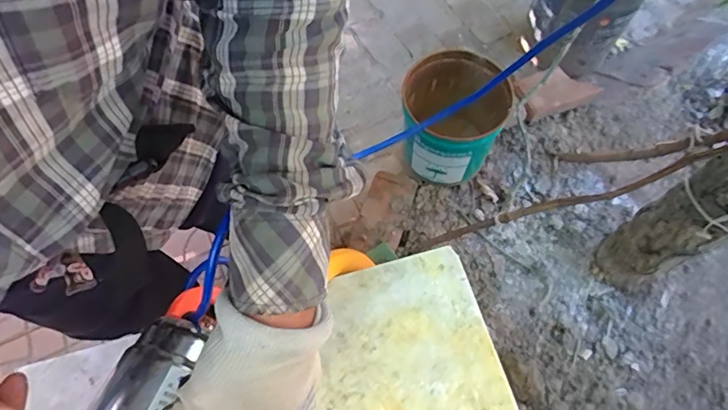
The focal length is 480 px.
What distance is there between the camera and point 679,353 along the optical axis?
1141 millimetres

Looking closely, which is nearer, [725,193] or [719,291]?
[725,193]

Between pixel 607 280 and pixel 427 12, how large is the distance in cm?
105.9

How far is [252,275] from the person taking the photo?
28.0cm

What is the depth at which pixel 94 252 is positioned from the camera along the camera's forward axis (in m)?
0.412

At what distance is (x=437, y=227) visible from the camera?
1146 millimetres

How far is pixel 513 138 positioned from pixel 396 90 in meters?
0.406

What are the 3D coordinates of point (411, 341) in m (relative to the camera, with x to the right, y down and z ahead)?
(0.045, 0.128, 0.467)

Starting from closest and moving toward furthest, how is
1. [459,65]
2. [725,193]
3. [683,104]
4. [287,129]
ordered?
[287,129] < [725,193] < [459,65] < [683,104]

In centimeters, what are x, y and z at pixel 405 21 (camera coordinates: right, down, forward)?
(14.6, -64.7, 167.1)

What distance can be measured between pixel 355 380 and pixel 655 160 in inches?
46.10

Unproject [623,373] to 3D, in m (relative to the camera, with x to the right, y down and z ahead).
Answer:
(0.584, 0.377, 1.114)

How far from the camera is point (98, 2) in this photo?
0.199m

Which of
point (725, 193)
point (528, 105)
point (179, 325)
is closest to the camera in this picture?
point (179, 325)

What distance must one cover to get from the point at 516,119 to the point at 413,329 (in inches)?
37.53

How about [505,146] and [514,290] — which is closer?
[514,290]

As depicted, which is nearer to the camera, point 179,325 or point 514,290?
point 179,325

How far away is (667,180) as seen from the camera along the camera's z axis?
1358 millimetres

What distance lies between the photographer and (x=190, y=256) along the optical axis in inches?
50.60

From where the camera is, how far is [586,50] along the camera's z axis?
1556 mm

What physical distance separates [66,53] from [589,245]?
1.242 m

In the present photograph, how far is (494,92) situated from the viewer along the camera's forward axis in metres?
1.083

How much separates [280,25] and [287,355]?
18.7 cm
